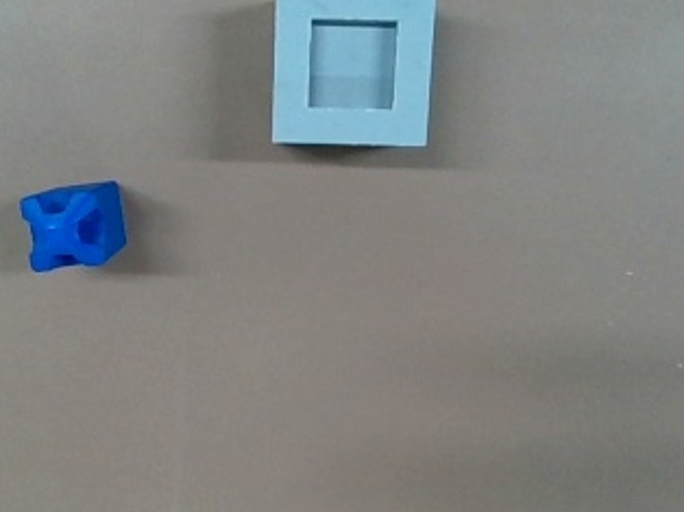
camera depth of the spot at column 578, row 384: 61.8 cm.
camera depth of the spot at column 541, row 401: 61.8 cm.
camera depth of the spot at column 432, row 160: 58.5 cm.
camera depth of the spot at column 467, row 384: 61.2 cm.
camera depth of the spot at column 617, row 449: 62.9 cm.
